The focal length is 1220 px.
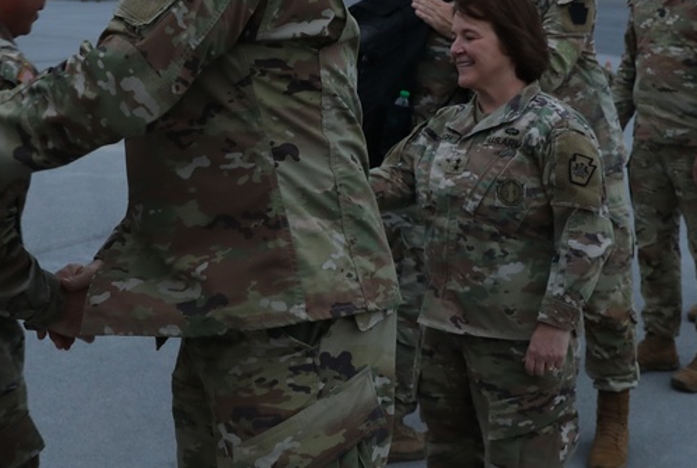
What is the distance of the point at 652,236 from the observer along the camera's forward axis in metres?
5.48

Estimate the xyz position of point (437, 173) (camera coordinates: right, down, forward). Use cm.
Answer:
(25, -17, 349)

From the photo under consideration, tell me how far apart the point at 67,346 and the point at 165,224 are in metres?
0.42

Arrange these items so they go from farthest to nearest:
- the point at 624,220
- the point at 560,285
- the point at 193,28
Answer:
the point at 624,220
the point at 560,285
the point at 193,28

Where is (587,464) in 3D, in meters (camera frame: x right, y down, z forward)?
(0.85, 0.82, 4.55)

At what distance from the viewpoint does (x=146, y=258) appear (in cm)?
230

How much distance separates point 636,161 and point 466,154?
2320mm

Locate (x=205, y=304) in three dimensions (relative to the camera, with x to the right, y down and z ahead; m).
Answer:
(-0.26, 0.13, 2.24)

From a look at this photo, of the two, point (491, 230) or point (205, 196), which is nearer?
point (205, 196)

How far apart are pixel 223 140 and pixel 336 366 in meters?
0.47

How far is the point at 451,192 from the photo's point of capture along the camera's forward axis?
3446mm

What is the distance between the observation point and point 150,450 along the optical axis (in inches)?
173

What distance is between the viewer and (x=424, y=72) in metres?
4.23

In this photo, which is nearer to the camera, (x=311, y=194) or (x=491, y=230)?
(x=311, y=194)

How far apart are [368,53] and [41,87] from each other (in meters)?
2.25

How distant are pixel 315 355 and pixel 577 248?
3.82 feet

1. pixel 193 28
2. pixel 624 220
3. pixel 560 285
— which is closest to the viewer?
pixel 193 28

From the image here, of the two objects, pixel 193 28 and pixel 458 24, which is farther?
pixel 458 24

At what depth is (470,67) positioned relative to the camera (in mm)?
3392

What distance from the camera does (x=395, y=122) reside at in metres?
4.29

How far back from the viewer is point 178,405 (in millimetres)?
2548

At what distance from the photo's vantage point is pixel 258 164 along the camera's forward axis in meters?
2.22

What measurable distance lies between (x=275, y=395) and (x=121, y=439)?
2.36m
